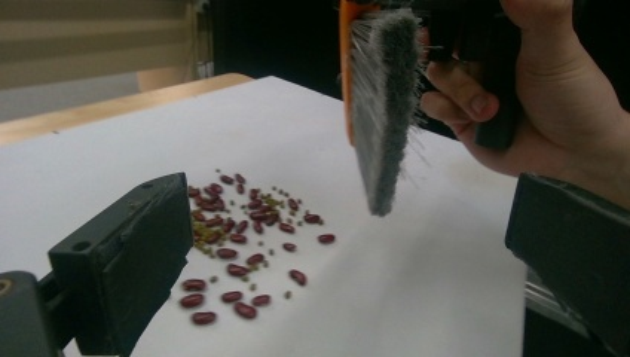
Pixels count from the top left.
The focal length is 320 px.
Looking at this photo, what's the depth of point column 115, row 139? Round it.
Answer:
15 inches
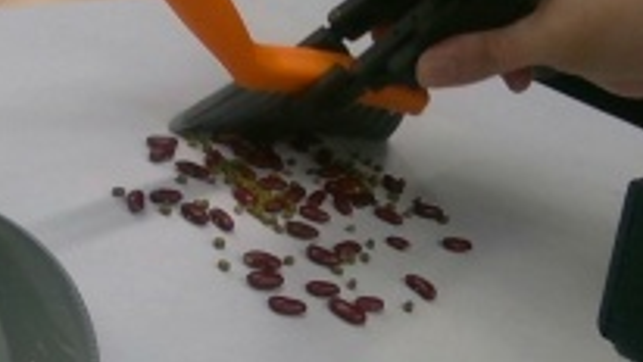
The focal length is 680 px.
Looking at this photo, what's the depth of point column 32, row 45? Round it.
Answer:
16 inches
